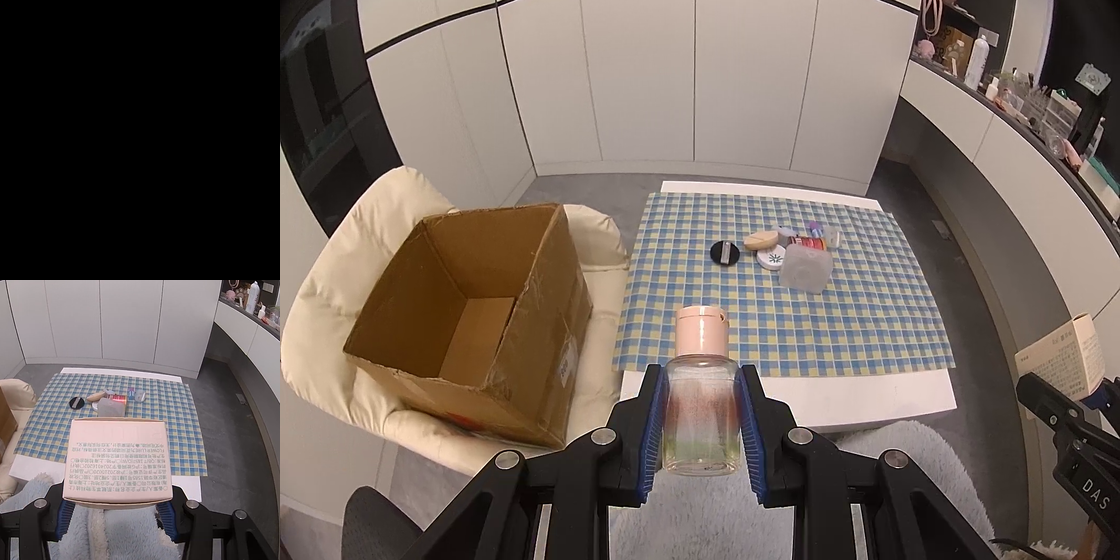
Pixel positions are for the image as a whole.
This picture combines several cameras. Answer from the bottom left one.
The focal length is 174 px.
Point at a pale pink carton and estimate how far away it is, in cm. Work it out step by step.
Position in the image: (116, 459)
Edge pixels: (66, 461), (169, 461)
Size in pixels = 169 - 66 = 103 px
Real size ≈ 5.0 cm
Depth = focal length * real size / size in pixels = 174 * 5.0 / 103 = 8.4 cm
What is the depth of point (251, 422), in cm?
114.4
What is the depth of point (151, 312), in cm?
109.5
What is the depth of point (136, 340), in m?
1.308
